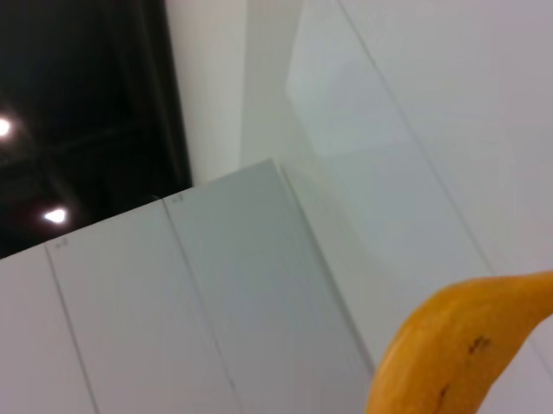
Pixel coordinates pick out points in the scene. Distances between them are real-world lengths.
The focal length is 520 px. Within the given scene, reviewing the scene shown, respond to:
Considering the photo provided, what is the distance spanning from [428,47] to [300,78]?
0.416 metres

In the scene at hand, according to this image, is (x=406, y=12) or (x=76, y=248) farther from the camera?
(x=76, y=248)

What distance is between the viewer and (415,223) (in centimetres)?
77.9

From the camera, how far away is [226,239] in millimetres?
1485

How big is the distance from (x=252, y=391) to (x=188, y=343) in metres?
0.213

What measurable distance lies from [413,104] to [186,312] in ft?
3.239

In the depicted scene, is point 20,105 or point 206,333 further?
point 20,105

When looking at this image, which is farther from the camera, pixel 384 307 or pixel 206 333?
pixel 206 333

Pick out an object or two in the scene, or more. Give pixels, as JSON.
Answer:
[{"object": "banana", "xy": [468, 346]}]

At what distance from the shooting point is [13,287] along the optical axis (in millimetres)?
1472

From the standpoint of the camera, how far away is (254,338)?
1.419 metres

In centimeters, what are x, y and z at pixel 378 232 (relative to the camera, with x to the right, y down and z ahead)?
(18.1, 4.4, 92.4)

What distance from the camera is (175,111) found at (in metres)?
2.515

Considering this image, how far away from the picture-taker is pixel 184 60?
6.425 feet

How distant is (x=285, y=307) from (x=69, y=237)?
0.645 meters

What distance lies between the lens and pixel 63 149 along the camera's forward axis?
11.204 feet

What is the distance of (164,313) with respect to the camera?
1.449 meters

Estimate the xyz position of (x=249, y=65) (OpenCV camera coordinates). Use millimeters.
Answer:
(-63, -331, 1234)
